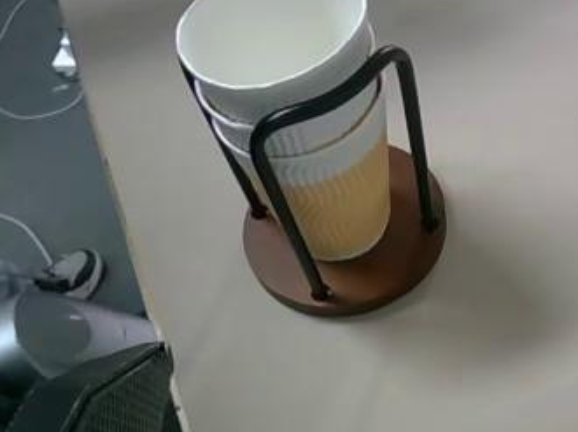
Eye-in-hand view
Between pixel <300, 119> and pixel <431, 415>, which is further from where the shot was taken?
Pixel <431, 415>.
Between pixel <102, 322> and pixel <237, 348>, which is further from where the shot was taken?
Pixel <102, 322>.
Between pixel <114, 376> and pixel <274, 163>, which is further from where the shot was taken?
Pixel <274, 163>.
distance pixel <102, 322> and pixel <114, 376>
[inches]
21.0 inches.
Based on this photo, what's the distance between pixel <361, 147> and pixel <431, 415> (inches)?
4.7 inches.
